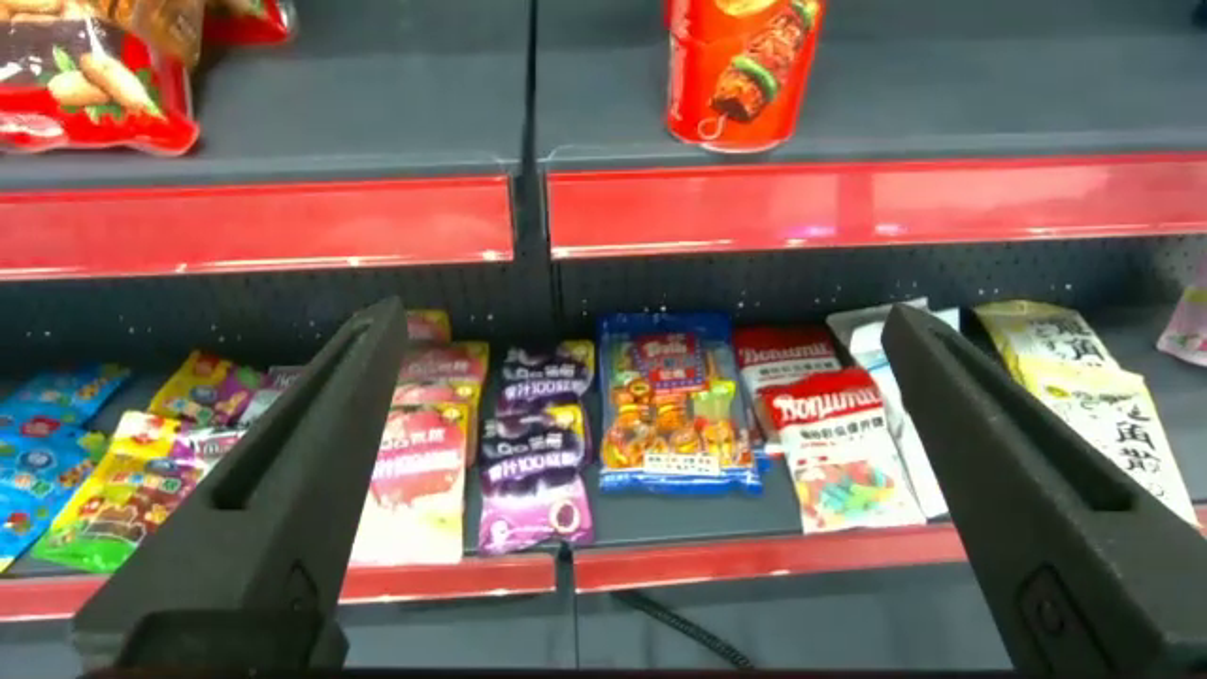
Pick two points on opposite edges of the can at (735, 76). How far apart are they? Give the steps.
Physical size ~ 6.1 cm
Opposite edges: (670, 76), (806, 76)
Size in pixels = 806 - 670 = 136 px
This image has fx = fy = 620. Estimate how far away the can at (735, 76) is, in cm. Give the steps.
Depth = focal length * physical size / size in pixels = 620 * 6.1 / 136 = 27.8 cm
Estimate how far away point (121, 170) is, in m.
0.284
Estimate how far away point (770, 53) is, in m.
0.263
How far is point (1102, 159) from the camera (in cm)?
29.5
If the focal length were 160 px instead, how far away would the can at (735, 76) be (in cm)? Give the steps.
Depth = focal length * physical size / size in pixels = 160 * 6.1 / 136 = 7.2 cm
